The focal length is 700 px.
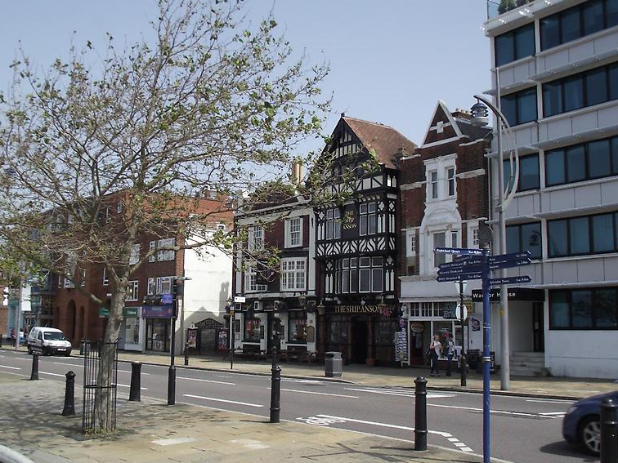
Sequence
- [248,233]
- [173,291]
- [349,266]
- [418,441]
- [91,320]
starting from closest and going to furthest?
[418,441] → [248,233] → [173,291] → [349,266] → [91,320]

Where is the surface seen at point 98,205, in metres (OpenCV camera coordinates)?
(-3.84, -0.48, 12.70)

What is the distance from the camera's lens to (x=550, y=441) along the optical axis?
12177mm

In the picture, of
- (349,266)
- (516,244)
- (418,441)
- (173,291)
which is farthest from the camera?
(349,266)

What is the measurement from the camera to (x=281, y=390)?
2207 centimetres

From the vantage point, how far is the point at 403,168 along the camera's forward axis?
3654 cm

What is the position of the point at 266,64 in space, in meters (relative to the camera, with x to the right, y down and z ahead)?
(-0.80, -3.10, 12.98)

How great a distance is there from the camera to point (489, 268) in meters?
9.92

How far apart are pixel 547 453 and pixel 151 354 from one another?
43848 mm

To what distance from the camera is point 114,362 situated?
41.5 ft

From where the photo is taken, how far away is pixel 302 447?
11.0 m

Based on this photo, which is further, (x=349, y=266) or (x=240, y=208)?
(x=349, y=266)

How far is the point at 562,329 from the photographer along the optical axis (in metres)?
29.0

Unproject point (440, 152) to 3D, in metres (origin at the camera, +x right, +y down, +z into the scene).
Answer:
(6.47, -3.91, 34.48)

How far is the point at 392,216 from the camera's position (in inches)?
1452

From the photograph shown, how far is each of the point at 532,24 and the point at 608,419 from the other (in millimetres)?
27023

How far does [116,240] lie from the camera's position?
43.1 ft

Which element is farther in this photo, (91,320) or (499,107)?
(91,320)

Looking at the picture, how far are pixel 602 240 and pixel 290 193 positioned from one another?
18.6 meters

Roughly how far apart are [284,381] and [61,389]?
28.8ft

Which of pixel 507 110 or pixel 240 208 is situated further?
pixel 507 110

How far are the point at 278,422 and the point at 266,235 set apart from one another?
1240 inches

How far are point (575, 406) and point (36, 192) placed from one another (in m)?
9.95
